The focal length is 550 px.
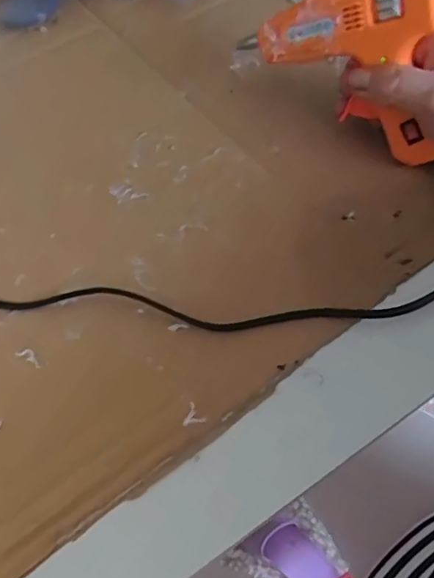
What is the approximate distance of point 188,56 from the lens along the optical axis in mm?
445

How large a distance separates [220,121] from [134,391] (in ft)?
0.735

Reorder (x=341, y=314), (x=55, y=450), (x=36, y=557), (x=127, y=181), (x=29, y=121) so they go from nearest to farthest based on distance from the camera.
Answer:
(x=36, y=557) → (x=55, y=450) → (x=341, y=314) → (x=127, y=181) → (x=29, y=121)

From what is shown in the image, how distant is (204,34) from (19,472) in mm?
357

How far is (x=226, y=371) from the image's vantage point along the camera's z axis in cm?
30.1

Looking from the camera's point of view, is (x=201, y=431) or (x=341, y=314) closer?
(x=201, y=431)

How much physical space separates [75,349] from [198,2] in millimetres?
340

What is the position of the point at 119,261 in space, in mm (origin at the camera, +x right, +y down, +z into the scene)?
(-60, -16, 340)

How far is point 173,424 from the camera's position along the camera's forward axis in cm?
28.8

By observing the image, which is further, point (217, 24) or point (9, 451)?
point (217, 24)

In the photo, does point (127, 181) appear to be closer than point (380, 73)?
No

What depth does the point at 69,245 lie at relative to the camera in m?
0.349

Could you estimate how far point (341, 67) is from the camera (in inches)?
14.27

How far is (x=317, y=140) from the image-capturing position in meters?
0.391

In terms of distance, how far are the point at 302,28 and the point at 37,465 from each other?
305 mm

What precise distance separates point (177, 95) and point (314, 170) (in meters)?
0.130

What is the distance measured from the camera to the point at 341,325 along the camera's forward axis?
318 millimetres

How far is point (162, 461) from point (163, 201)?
170 mm

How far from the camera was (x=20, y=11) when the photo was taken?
47.6 cm

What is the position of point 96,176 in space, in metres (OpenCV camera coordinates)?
(-0.082, -0.076, 0.381)

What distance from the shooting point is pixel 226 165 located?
38.6 centimetres

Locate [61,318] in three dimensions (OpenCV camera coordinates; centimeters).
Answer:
(-9.0, 1.8, 32.0)

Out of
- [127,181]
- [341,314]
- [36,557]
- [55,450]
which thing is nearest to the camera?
[36,557]
